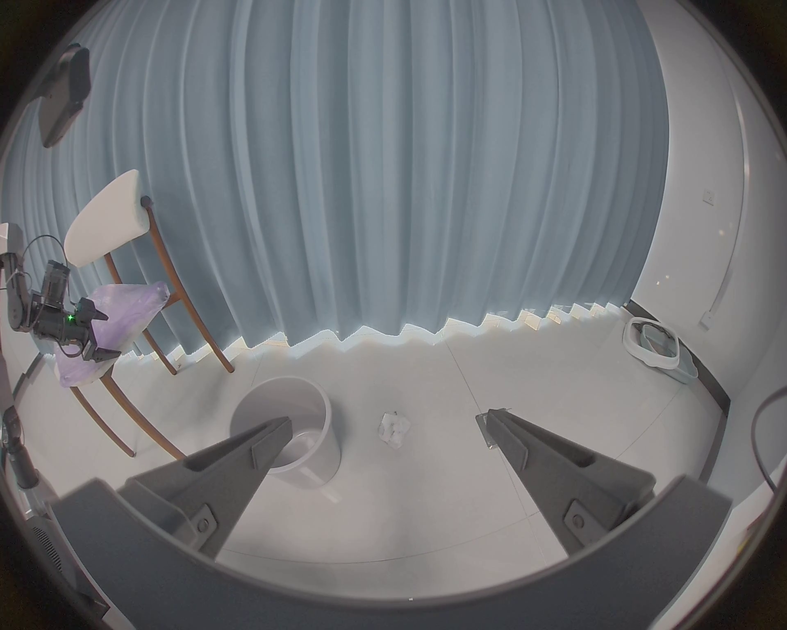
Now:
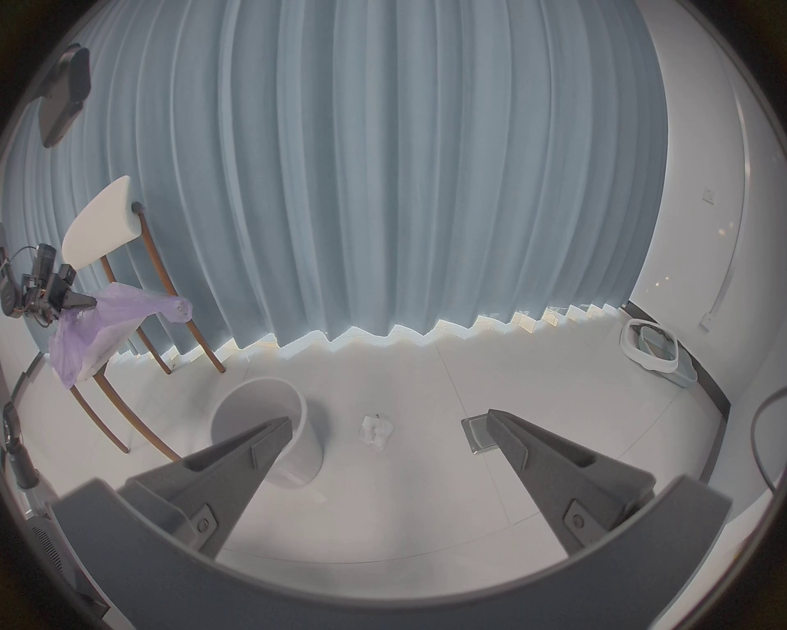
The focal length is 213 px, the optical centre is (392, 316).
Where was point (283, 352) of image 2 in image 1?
[293, 351]
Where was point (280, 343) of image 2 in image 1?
[291, 342]
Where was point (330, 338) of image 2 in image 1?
[341, 338]
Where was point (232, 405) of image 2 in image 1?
[249, 406]
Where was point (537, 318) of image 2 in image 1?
[543, 315]
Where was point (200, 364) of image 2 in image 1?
[207, 363]
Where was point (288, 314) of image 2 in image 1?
[299, 313]
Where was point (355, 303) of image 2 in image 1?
[367, 302]
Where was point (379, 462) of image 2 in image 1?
[397, 459]
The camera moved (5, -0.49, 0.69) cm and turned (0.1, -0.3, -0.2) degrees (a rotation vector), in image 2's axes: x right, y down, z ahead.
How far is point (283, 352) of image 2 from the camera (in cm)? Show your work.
Same point in image 1: (293, 351)
Lens distortion: too large to triangulate
Depth by eye ≈ 84.2 cm
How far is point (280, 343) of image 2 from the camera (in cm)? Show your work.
Same point in image 1: (291, 342)
Lens distortion: too large to triangulate
Depth by eye ≈ 81.6 cm
